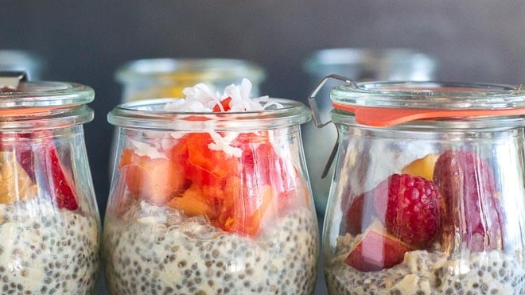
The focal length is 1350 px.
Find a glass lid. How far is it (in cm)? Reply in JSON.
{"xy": [1, 95], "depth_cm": 44.7}
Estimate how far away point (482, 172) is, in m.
0.44
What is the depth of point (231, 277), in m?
0.43
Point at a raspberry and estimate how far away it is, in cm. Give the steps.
Position in the image: (468, 202)
Opposite edges: (455, 150), (481, 250)
Size in the image = sqrt((481 - 455)^2 + (250 - 150)^2) = 103 px
Real size: about 3.4 cm
Depth = focal length * real size / size in the image = 1350 * 3.4 / 103 = 44.6 cm
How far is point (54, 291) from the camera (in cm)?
44.7
